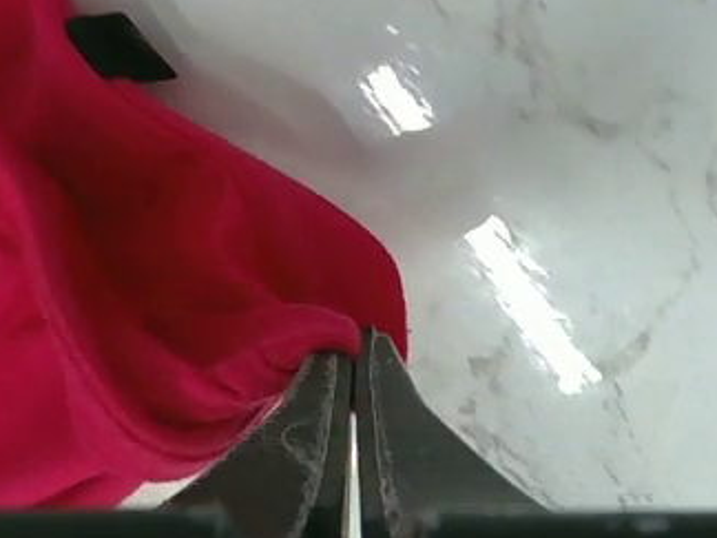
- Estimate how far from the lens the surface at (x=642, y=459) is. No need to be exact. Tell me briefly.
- Roughly 193 millimeters from the viewpoint.
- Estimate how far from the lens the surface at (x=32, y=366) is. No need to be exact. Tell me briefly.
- Close to 228 millimeters.
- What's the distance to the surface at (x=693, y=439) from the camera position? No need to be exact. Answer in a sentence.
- It's about 186 millimeters away.
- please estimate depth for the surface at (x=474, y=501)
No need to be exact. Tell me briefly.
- 79 millimeters, roughly.
